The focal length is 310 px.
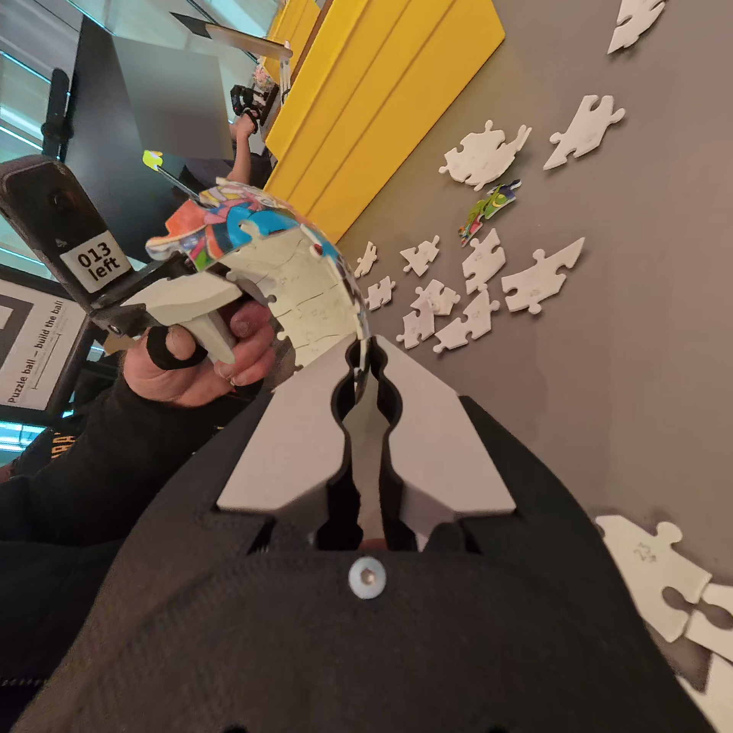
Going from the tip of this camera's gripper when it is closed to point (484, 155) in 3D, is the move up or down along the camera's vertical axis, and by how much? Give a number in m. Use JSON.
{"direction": "up", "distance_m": 0.135}

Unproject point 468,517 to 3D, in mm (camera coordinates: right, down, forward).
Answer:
(21, 31, 63)

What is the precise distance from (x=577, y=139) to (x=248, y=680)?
0.800 feet

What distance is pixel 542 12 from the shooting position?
0.224 m

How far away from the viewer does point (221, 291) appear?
0.155 metres

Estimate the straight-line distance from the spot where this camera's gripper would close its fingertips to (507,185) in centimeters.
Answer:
13.7

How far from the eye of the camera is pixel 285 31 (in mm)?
1178

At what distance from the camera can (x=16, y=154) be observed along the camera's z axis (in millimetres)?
2911

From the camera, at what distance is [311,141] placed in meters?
0.287

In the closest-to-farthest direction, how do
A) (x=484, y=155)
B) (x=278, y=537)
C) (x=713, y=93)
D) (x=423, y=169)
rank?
1. (x=278, y=537)
2. (x=713, y=93)
3. (x=484, y=155)
4. (x=423, y=169)

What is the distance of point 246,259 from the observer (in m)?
0.131

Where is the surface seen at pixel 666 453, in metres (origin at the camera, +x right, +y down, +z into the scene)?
(0.101, 0.029, 0.104)

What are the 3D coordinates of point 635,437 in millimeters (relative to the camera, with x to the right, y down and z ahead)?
(97, 26, 111)

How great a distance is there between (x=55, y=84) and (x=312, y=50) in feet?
11.259

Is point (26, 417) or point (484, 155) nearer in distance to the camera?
point (484, 155)

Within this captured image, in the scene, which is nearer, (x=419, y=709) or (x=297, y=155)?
(x=419, y=709)

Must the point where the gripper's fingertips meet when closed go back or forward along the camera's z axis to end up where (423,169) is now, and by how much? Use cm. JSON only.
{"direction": "forward", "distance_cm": 13.1}

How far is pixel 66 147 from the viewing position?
2512 mm

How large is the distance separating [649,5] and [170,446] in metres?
0.450

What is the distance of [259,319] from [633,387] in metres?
0.220

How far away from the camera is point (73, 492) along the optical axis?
306mm

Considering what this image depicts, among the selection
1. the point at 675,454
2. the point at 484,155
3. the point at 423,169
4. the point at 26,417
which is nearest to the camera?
the point at 675,454

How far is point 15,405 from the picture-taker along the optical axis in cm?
48.9

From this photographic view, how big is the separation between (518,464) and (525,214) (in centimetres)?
16.5

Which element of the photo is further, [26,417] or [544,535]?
[26,417]

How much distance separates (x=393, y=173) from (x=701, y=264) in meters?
0.286

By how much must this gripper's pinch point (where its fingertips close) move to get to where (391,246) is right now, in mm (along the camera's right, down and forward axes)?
(23, -96, 132)
